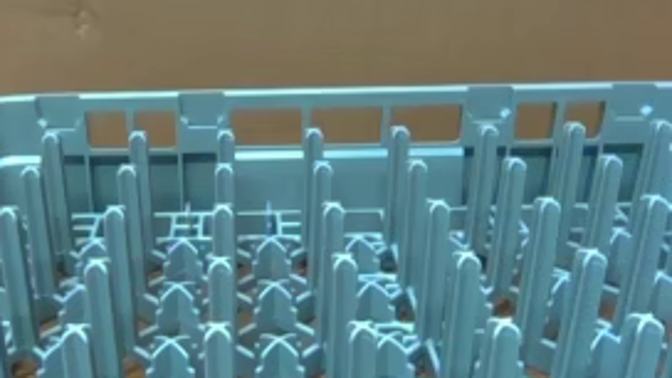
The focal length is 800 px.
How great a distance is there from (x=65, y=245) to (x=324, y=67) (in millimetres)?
233

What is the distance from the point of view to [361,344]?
30.8 cm

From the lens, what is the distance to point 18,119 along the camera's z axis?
506 millimetres

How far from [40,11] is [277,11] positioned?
174 millimetres

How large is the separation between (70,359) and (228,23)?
348 millimetres

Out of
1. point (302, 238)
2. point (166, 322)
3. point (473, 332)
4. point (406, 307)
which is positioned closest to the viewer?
point (473, 332)

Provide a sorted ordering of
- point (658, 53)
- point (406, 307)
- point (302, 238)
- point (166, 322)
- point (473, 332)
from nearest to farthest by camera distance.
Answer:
point (473, 332) → point (166, 322) → point (406, 307) → point (302, 238) → point (658, 53)

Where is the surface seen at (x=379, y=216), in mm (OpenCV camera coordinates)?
(27, 19, 550)

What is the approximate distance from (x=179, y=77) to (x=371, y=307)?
260 millimetres

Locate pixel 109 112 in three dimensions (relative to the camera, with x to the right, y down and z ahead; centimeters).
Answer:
(-15.0, -5.1, 51.9)

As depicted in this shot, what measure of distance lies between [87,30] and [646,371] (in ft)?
1.448

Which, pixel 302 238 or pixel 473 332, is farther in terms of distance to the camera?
pixel 302 238

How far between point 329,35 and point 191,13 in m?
0.103

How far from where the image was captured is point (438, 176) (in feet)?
1.823

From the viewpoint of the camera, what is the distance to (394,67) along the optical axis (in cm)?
61.4

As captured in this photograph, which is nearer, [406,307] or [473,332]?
[473,332]

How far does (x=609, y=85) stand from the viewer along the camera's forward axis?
1.819ft

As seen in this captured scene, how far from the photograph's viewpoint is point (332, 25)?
23.52 inches

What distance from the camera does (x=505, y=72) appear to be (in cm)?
62.4

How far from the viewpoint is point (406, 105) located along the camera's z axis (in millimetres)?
546

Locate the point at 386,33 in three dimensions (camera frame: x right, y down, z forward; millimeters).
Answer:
(35, -114, 603)

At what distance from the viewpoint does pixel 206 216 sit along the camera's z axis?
534 mm
